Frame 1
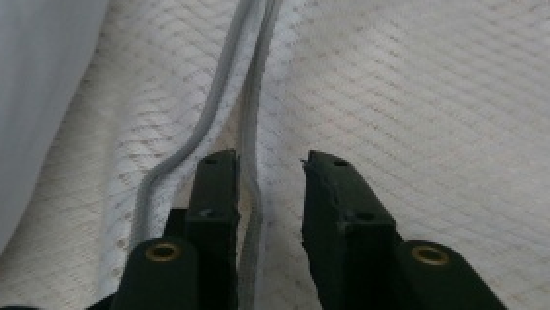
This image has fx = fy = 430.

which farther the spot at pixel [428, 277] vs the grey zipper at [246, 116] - The grey zipper at [246, 116]
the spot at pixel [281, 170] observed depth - 14.6 centimeters
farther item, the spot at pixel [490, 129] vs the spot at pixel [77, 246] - The spot at pixel [490, 129]
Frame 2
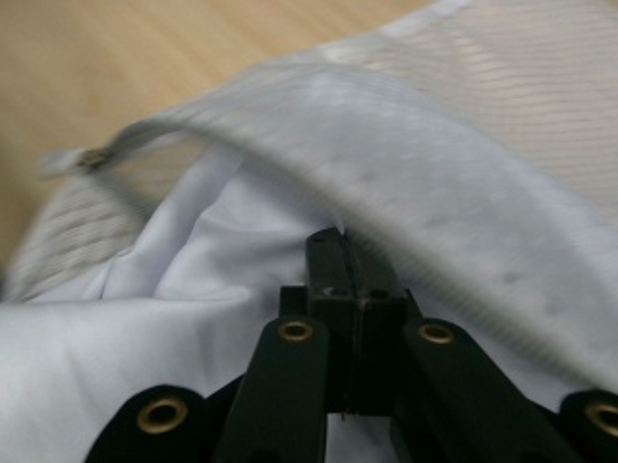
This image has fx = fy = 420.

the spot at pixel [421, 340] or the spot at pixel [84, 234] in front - The spot at pixel [421, 340]
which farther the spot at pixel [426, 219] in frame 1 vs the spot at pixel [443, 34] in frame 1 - The spot at pixel [443, 34] in frame 1
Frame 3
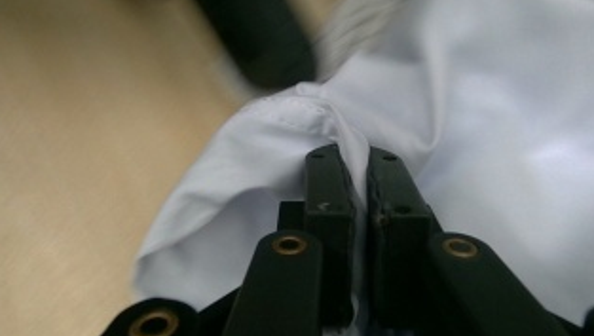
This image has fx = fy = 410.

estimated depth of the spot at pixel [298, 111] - 12.1 centimeters
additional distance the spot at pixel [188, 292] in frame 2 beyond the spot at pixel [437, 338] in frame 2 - 3.1 centimeters
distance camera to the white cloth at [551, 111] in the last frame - 14.1 centimeters
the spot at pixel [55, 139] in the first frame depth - 14.0 centimeters
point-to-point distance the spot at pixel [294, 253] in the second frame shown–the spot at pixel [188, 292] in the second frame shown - 2.8 centimeters
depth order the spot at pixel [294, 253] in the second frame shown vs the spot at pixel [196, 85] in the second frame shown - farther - The spot at pixel [196, 85] in the second frame shown
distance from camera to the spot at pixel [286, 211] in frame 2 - 11.6 centimeters
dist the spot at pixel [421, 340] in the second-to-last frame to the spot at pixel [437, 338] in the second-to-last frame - 0.5 centimeters
